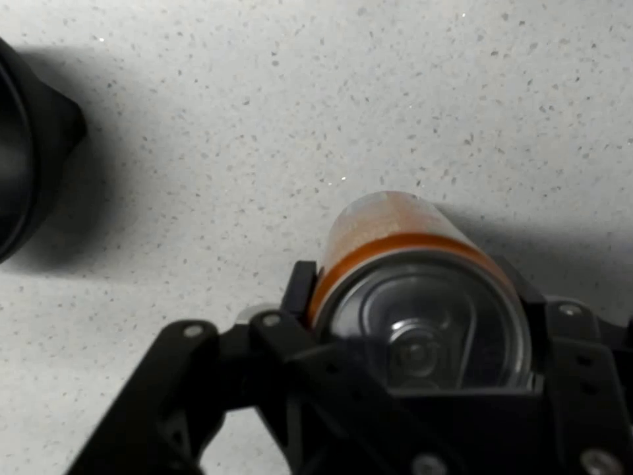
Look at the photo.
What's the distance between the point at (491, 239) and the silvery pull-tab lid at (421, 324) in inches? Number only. 5.3
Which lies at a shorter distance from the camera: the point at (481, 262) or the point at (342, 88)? point at (481, 262)
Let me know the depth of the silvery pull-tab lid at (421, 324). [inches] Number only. 5.1
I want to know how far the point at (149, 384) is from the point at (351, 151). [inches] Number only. 6.7
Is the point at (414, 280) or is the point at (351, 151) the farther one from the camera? point at (351, 151)
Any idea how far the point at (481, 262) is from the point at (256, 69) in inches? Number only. 6.3
